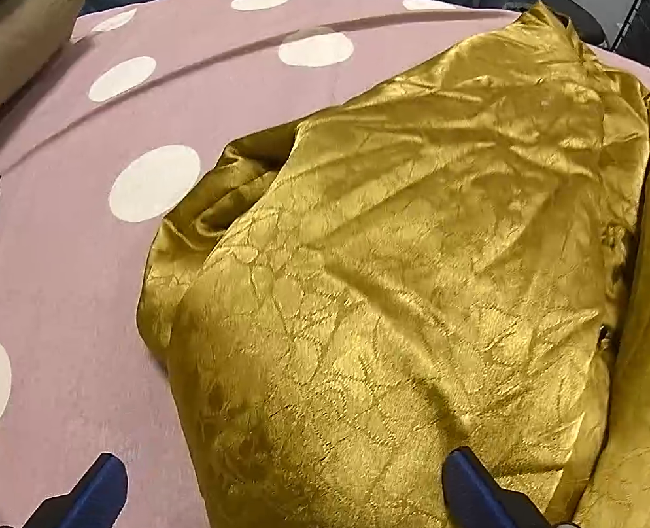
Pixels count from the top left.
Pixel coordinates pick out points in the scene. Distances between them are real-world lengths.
From point x=268, y=52 to point x=217, y=78 it is 5.6 centimetres.
From the lens, point x=231, y=137 is about 28.3 centimetres away.
The Euclidean distance from point x=144, y=506 to point x=231, y=137 measures 25.0 centimetres.
Between point x=150, y=196 and point x=217, y=78, the one that lies farther from the camera is point x=217, y=78.
